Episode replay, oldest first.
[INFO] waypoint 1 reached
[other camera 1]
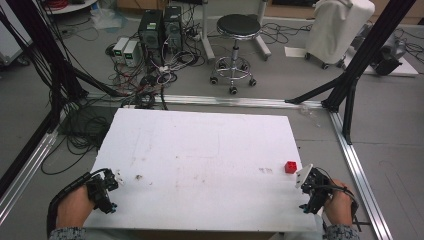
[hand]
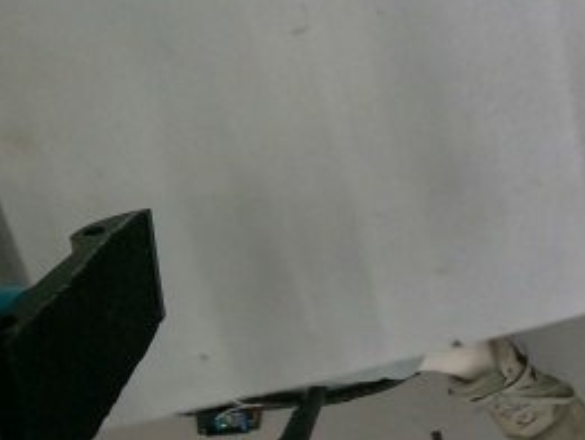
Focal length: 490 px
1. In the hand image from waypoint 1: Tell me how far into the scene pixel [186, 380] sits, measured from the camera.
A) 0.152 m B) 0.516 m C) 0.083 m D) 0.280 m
A
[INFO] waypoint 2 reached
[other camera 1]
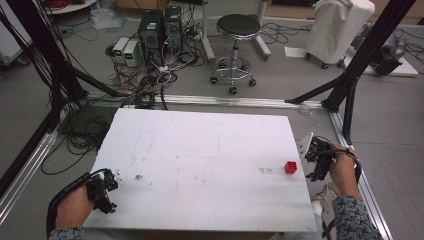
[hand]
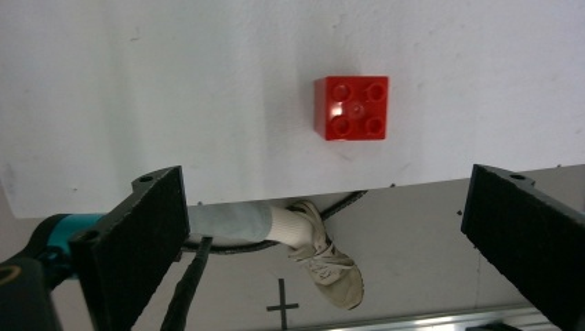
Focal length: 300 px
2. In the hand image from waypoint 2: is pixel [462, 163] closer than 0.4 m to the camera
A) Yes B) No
A
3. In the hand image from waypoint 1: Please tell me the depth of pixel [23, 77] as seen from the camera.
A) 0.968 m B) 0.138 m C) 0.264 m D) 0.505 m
B
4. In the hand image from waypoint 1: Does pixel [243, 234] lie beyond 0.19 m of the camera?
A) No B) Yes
A
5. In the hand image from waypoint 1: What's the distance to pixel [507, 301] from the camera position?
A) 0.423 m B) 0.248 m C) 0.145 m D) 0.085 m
C
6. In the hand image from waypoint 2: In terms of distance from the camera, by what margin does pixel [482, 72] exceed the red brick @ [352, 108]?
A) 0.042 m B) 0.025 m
A
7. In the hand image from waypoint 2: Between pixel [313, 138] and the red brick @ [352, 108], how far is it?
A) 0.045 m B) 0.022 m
A
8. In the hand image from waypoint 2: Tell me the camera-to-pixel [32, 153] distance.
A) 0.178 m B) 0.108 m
A
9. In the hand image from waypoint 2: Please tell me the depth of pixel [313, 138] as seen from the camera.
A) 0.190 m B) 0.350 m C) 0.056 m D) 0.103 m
A
